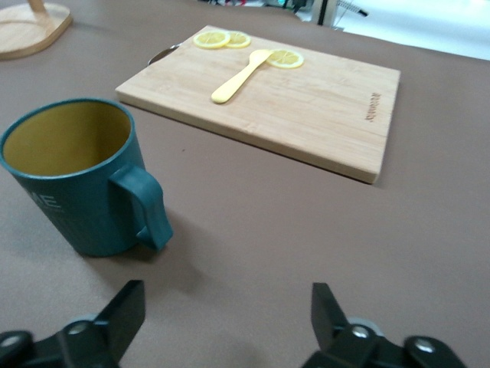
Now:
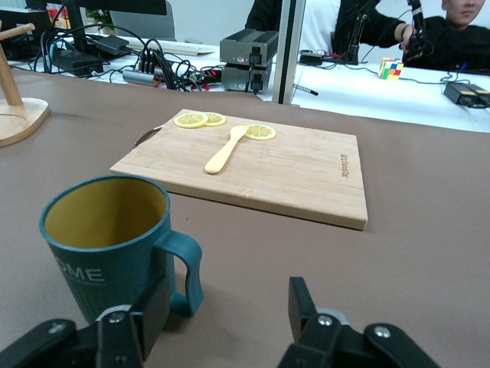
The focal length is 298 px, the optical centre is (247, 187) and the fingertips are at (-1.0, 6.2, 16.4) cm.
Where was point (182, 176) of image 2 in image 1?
[186, 103]
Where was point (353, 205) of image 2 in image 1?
[367, 155]
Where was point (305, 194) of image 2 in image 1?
[316, 136]
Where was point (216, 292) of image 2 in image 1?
[194, 229]
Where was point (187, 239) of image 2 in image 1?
[146, 176]
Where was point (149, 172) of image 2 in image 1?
[154, 96]
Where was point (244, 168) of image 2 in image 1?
[255, 100]
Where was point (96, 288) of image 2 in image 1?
[56, 213]
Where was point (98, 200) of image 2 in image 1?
[71, 124]
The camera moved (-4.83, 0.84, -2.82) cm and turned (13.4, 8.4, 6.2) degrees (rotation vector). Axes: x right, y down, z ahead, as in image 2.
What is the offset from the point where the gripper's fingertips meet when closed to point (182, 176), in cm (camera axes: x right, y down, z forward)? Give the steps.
In image 1: (186, 103)
Lens distortion: small
With the camera's turn undone = (186, 103) rotated by (-13.4, -8.4, -6.2) degrees = (137, 182)
Disparity in x = 137 − 182 = -45 px
Pixels from centre = 137 − 247 = -110 px
Depth = (focal length × move right − pixels from centre × move ahead) ÷ disparity = (298 × (-4.83) − (-110) × (-2.82)) ÷ (-45) = (-1439.34 − 310.2) ÷ (-45) = -1749.54 ÷ (-45) = 38.9 cm
Right of the camera = (x − centre x) × depth ÷ focal length = (182 − 247) × 38.9 ÷ 298 = -8.5 cm
Down from the camera = (y − centre y) × depth ÷ focal length = (176 − 187) × 38.9 ÷ 298 = -1.4 cm
Offset = (right, down, depth) − fingertips = (-8.5, -1.4, 38.9) − (-1.0, 6.2, 16.4) = (-7.5, -7.6, 22.5) cm
Would closing now pinch that exact spot? no
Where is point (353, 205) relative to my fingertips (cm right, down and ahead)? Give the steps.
In image 1: (367, 155)
Lens distortion: small
With the camera's turn undone = (367, 155) rotated by (-13.4, -8.4, -6.2) degrees = (318, 215)
Disparity in x = 318 − 353 = -35 px
Pixels from centre = 318 − 247 = 71 px
Depth = (focal length × move right − pixels from centre × move ahead) ÷ disparity = (298 × (-4.83) − 71 × (-2.82)) ÷ (-35) = (-1439.34 − (-200.22)) ÷ (-35) = -1239.12 ÷ (-35) = 35.4 cm
Right of the camera = (x − centre x) × depth ÷ focal length = (353 − 247) × 35.4 ÷ 298 = 12.6 cm
Down from the camera = (y − centre y) × depth ÷ focal length = (205 − 187) × 35.4 ÷ 298 = 2.1 cm
Offset = (right, down, depth) − fingertips = (12.6, 2.1, 35.4) − (-1.0, 6.2, 16.4) = (13.6, -4.1, 19.0) cm
Would closing now pinch that exact spot? no
